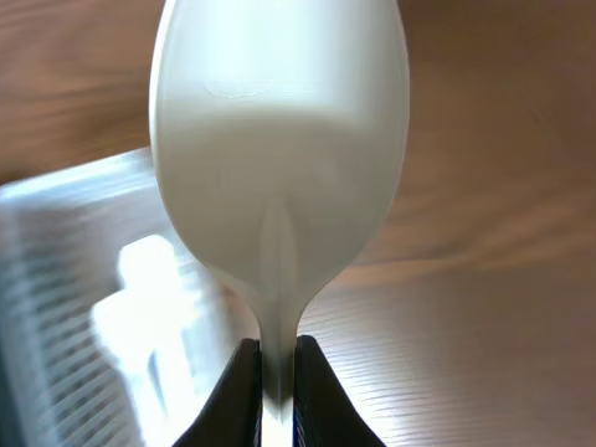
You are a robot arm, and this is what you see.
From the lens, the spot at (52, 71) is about 33.7 centimetres away.
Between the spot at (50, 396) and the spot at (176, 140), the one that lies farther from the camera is the spot at (50, 396).
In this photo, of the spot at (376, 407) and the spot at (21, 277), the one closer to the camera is the spot at (21, 277).
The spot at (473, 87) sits 29.6 centimetres from the camera.
